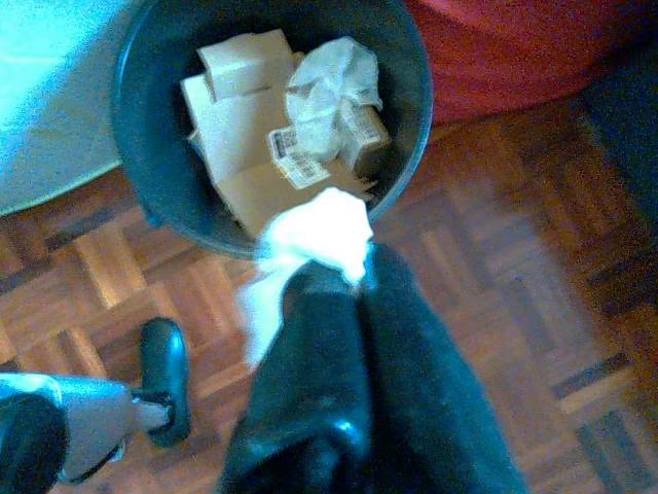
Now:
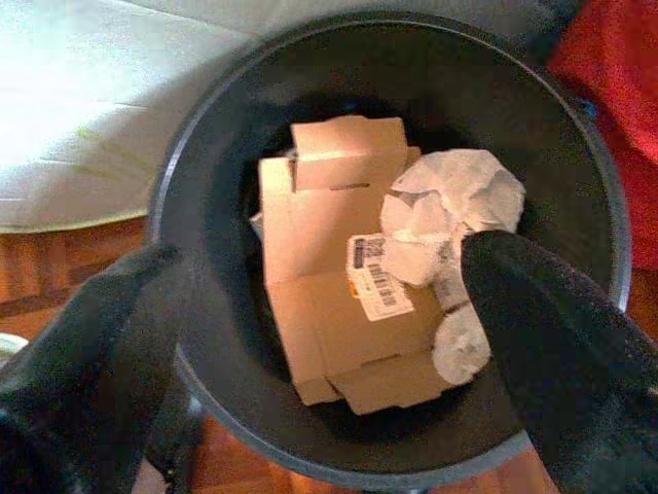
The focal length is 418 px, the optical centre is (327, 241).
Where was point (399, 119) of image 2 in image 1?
[279, 30]
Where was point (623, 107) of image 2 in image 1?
out of view
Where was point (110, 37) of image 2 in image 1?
out of view
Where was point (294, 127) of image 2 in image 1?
[201, 50]
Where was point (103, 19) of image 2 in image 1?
out of view
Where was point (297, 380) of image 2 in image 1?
[254, 234]
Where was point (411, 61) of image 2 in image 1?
out of view
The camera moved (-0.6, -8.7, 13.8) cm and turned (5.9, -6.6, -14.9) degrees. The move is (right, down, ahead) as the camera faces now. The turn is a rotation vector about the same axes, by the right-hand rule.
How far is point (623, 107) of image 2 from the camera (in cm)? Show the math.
Same point in image 1: out of view, so can't triangulate
Depth ≈ 25.2 cm
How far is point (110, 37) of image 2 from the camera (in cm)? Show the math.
Same point in image 1: out of view, so can't triangulate
Depth ≈ 27.6 cm
